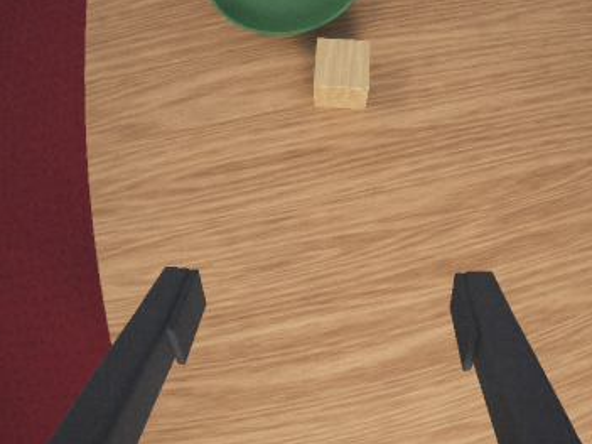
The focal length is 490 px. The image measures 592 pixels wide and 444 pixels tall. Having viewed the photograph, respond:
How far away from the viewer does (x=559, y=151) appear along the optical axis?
1.336 ft

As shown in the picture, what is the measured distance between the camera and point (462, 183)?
40.9 centimetres

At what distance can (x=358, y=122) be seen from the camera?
1.387 feet

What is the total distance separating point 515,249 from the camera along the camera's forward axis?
39.8 centimetres

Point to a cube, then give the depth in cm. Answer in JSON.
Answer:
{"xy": [341, 73], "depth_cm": 38.3}

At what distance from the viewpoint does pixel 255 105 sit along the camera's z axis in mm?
431

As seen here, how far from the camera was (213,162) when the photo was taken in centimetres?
42.5
